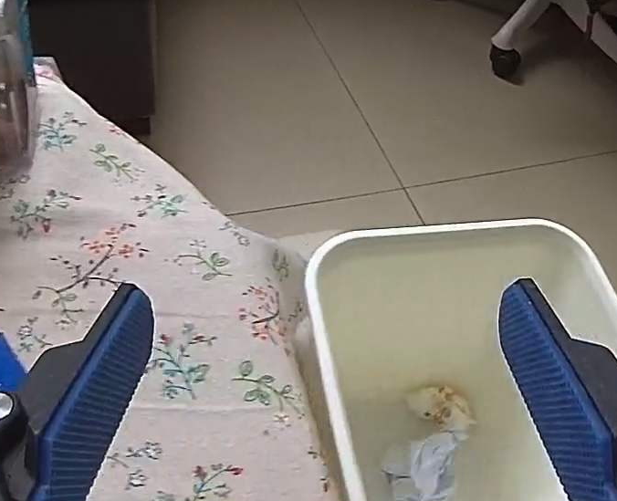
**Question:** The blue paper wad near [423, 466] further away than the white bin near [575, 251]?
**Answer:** Yep.

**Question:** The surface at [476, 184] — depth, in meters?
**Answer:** ~0.819 meters.

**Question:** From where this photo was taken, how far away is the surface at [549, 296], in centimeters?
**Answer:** ~42.9 centimeters.

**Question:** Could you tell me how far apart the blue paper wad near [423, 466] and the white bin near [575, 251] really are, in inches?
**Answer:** ~10.4 inches.

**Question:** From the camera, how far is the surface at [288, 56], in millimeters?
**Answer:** ~953 millimeters.

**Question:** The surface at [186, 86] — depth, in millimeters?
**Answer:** ~861 millimeters.

